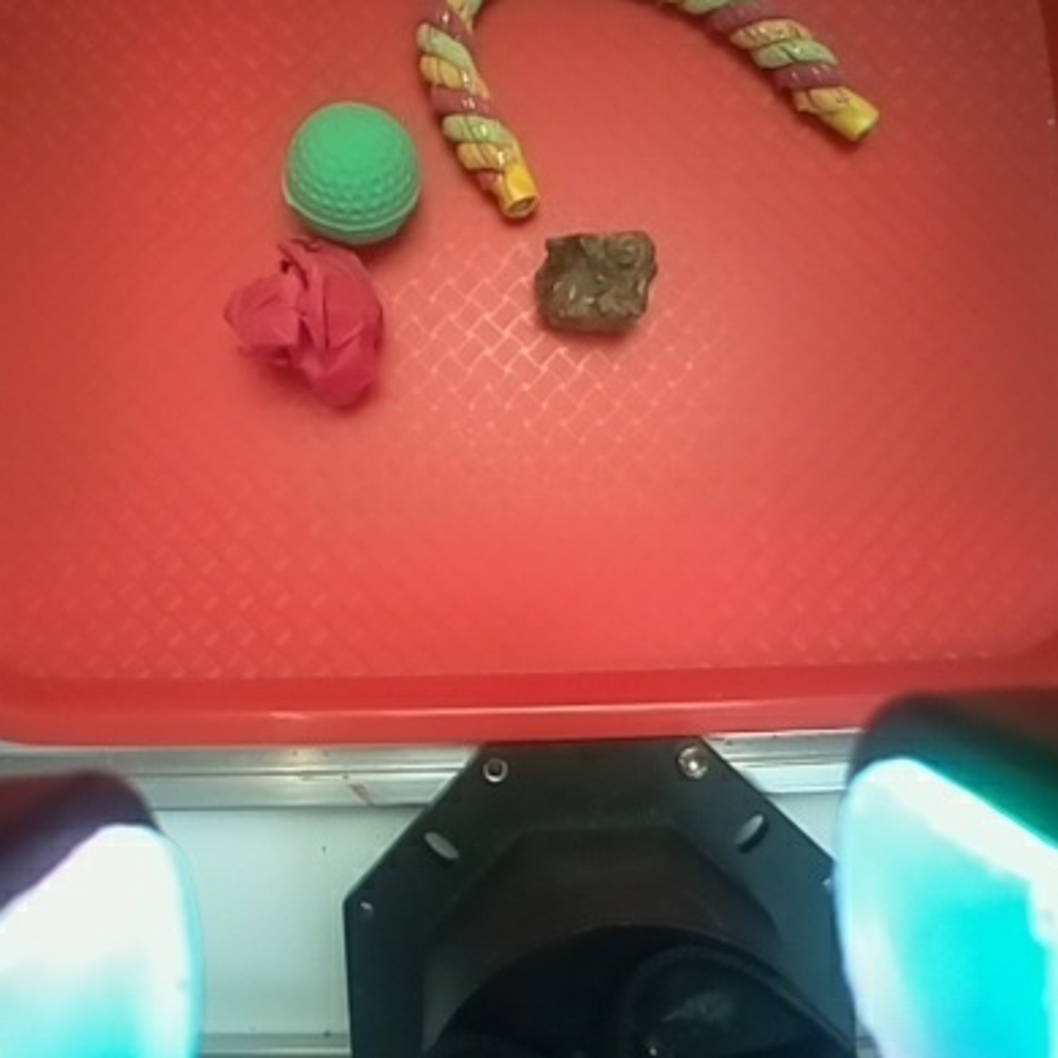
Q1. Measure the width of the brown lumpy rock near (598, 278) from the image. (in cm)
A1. 3.5 centimeters

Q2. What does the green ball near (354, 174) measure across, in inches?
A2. 1.5 inches

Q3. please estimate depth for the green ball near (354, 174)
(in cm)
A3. 25.0 centimeters

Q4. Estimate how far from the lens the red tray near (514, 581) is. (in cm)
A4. 27.6 centimeters

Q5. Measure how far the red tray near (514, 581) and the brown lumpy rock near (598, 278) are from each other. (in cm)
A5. 9.4 centimeters

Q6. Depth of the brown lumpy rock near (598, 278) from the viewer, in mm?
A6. 261 millimeters

